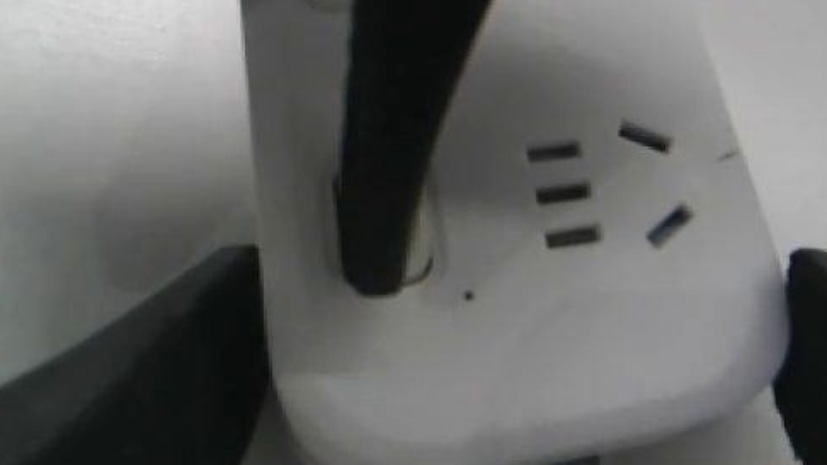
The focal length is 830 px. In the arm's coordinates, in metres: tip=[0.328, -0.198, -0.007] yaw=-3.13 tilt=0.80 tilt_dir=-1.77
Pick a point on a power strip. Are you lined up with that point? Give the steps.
Power strip: pixel (540, 348)
Where the gripper would land, going straight down: (531, 343)
Gap right in the picture ~ -0.002 m
Gap up in the picture ~ -0.003 m
Picture right, in the arm's axes = (cos(yaw), sin(yaw)) = (cos(-3.13), sin(-3.13)) = (-1.000, -0.012)
Picture up, in the arm's axes = (-sin(yaw), cos(yaw)) = (0.012, -1.000)
Move = gap right * picture right + gap up * picture up = -0.002 * (-1.000, -0.012) + (-0.003) * (0.012, -1.000) = (0.002, 0.003) m
Target = tip + move = (0.328, -0.198) + (0.002, 0.003) = (0.330, -0.195) m
Length of the move = sqrt(0.002**2 + 0.003**2) = 0.004 m
Lined up (within 0.02 m)? 0.004 < 0.02, so yes
